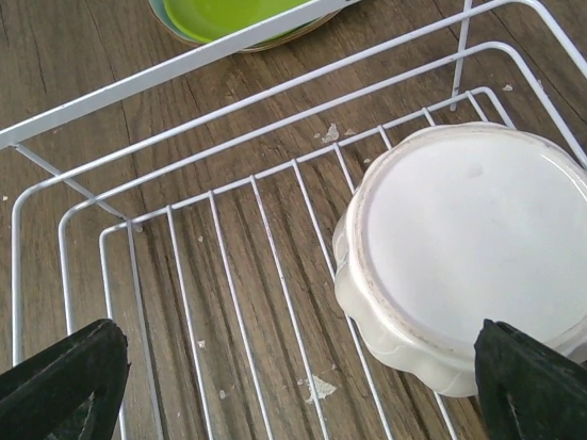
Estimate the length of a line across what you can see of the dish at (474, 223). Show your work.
Physical size ≈ 12.5 cm
Opposite edges: (418, 376), (544, 139)
Size in pixels = √((544 − 418)² + (376 − 139)²) = 268 px
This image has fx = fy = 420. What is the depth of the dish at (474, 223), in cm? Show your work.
Depth = focal length × physical size ÷ size in pixels = 420 × 12.5 ÷ 268 = 19.6 cm
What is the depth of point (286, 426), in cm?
23.5
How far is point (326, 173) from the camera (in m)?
0.283
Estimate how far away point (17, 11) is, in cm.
41.0
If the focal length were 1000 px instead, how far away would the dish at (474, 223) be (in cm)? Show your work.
Depth = focal length × physical size ÷ size in pixels = 1000 × 12.5 ÷ 268 = 46.6 cm
